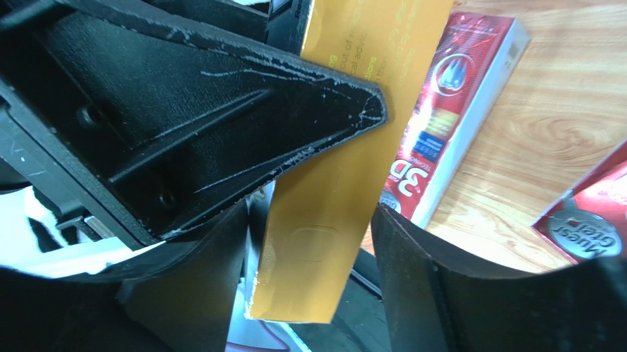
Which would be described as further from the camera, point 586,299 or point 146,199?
point 146,199

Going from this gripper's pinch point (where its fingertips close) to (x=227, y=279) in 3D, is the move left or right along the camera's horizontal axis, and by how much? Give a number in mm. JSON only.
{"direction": "left", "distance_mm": 30}

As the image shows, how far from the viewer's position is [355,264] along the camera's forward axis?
1.254ft

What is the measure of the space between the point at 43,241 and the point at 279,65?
555 mm

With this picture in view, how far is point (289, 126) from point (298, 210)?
37 millimetres

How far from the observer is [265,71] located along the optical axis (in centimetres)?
8.3

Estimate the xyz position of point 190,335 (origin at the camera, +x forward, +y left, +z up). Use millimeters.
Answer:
(83, 31, -42)

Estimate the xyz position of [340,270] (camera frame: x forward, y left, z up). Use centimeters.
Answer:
(13.5, -1.3, -4.1)

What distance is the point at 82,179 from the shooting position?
0.078m

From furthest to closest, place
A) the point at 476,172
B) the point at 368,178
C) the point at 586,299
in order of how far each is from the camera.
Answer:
the point at 476,172, the point at 368,178, the point at 586,299

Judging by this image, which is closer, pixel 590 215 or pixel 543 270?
pixel 590 215

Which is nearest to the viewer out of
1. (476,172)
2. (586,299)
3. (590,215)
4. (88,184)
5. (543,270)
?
(586,299)

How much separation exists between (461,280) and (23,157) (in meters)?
0.111

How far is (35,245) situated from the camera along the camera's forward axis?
0.460 metres

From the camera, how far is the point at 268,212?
0.378 ft

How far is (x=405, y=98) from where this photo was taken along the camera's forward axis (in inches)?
3.91

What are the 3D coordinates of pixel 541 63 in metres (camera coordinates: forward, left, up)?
(0.246, -0.182, 0.088)

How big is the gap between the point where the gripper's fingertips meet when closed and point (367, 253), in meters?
0.239

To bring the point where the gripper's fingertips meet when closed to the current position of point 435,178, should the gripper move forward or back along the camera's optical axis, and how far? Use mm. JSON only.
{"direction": "forward", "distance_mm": 116}

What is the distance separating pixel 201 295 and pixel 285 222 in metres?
0.039

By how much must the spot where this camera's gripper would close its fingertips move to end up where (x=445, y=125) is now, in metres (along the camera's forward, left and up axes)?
(0.112, -0.113, 0.058)

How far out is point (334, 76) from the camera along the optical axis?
0.086 meters

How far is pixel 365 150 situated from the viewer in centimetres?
10.7

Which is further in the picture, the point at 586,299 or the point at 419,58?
the point at 419,58

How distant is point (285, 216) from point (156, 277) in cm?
5.6

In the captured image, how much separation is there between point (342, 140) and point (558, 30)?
0.252 meters

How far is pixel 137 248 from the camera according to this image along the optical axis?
9.1 cm
